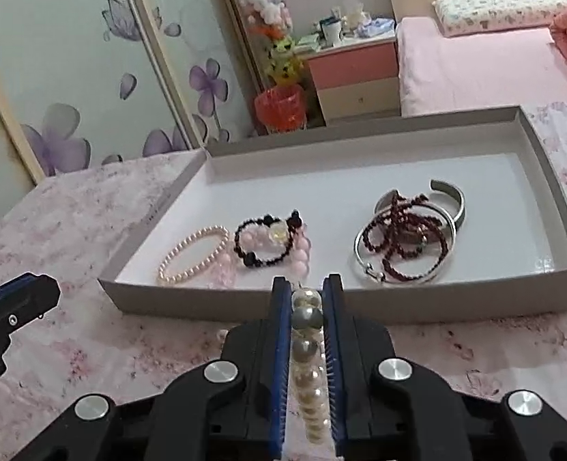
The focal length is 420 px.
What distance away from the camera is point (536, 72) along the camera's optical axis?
1.090 metres

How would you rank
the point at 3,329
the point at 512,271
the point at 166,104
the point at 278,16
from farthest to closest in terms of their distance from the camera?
the point at 278,16 > the point at 166,104 > the point at 512,271 > the point at 3,329

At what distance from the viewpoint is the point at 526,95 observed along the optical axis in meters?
1.015

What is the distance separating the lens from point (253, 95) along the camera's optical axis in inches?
93.54

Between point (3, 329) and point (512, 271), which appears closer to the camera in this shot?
point (3, 329)

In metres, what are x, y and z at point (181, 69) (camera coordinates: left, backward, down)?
(0.454, -1.700, -0.689)

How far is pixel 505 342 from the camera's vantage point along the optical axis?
0.197 metres

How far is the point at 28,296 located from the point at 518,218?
307 millimetres

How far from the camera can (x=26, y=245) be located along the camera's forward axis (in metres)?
0.483

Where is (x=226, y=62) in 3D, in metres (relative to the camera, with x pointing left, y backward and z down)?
(0.309, -2.093, -0.880)

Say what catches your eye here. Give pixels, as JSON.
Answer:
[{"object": "white pearl bracelet", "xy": [310, 382]}, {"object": "pink pearl bracelet", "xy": [194, 255]}]

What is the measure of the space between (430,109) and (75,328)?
3.543 ft

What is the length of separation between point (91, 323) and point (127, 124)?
126.3 cm

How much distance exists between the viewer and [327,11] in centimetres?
207.2

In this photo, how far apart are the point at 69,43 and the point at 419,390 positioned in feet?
4.720

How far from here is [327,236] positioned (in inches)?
12.52

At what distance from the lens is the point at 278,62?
82.55 inches

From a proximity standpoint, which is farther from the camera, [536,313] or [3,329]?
[536,313]
